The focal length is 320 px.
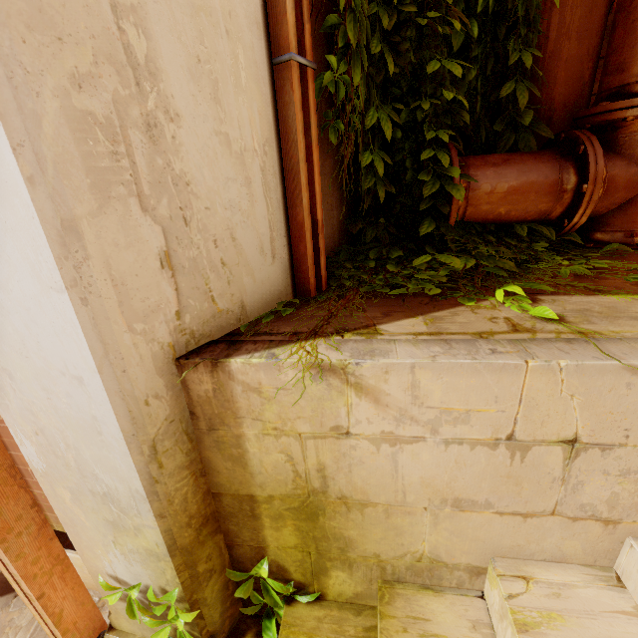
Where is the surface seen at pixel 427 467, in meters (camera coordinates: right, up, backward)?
(0.42, -0.57, -1.24)

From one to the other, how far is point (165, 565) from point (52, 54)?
73.1 inches

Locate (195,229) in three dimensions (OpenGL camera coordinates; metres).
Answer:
(-0.46, 0.33, -1.19)

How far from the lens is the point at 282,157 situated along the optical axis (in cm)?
154

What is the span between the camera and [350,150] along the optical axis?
1.91 meters

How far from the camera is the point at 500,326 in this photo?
4.16ft

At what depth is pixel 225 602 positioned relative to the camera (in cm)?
167

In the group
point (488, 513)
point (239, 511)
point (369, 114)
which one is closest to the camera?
point (488, 513)

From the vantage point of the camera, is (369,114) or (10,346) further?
(369,114)

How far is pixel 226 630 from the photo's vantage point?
1715 mm

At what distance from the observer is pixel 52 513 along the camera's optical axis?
228 centimetres

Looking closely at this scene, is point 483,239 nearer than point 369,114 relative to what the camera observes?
No

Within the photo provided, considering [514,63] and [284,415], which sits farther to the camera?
[514,63]

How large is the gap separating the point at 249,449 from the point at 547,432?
3.65 ft

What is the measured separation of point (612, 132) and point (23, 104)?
123 inches

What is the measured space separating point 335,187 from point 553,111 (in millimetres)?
1948

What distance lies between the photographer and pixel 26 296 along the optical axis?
3.17 ft

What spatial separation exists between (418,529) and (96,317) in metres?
1.49

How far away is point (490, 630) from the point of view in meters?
1.34

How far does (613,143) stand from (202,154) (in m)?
2.69

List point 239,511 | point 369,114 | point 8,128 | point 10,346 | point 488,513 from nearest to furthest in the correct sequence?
point 8,128 → point 10,346 → point 488,513 → point 239,511 → point 369,114

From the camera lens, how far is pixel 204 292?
127cm

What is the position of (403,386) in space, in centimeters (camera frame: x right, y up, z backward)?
(29, -23, -111)
